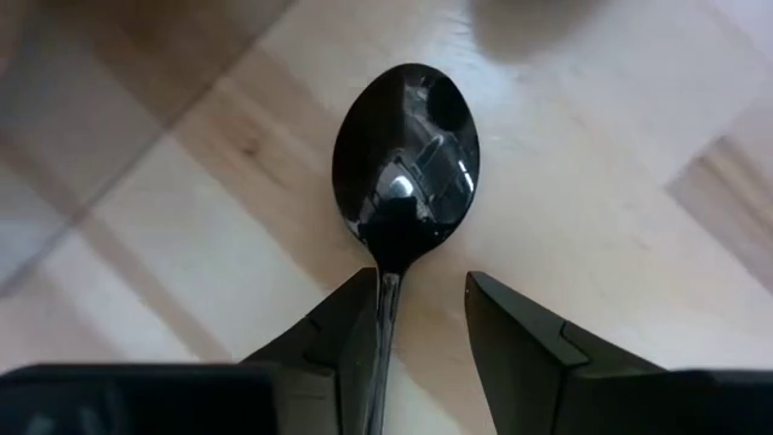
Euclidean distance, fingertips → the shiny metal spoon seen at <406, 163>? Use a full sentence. Measured from the fingertips, the shiny metal spoon seen at <406, 163> is 3.5 centimeters away.
